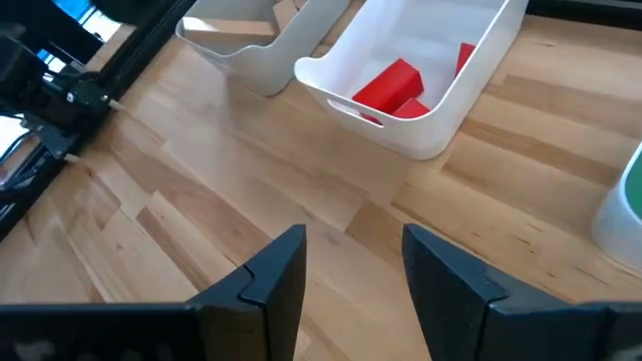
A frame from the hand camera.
### How much do the fingers need to go left or right to get in line with the red block located at (413, 109)?
Right 2.5 inches.

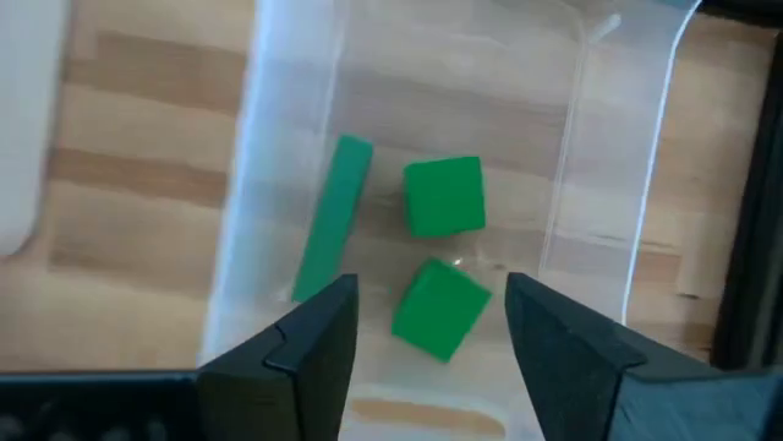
### How much do the fingers need to go left or right to get in line with the small green block located at (444, 183)?
Right 0.3 inches.

